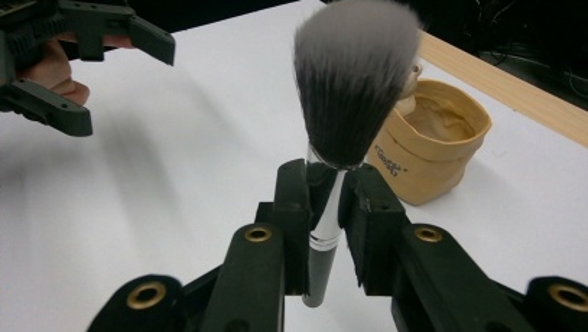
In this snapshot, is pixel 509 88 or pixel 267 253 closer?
pixel 267 253

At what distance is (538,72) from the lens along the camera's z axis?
4.984 ft

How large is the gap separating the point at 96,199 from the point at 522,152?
407 mm

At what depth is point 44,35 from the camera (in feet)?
0.74

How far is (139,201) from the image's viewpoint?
278mm

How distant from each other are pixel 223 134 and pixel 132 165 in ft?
0.30

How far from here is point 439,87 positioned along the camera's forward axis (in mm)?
256

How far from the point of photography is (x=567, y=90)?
4.666 ft

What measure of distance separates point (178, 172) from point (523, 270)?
0.30 m

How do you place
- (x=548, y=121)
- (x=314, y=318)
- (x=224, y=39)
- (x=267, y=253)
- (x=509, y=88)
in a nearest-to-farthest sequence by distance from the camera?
(x=267, y=253), (x=314, y=318), (x=548, y=121), (x=509, y=88), (x=224, y=39)

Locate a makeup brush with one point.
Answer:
[350,111]

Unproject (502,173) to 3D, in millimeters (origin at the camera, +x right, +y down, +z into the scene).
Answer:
(196, 8, 290)

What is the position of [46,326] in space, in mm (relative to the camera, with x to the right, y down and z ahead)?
(-165, 108, 211)

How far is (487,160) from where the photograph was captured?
0.990 feet

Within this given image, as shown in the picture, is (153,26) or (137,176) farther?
(137,176)

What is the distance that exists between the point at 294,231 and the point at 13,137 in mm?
399

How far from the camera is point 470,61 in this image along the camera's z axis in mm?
463

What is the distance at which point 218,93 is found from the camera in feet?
1.26
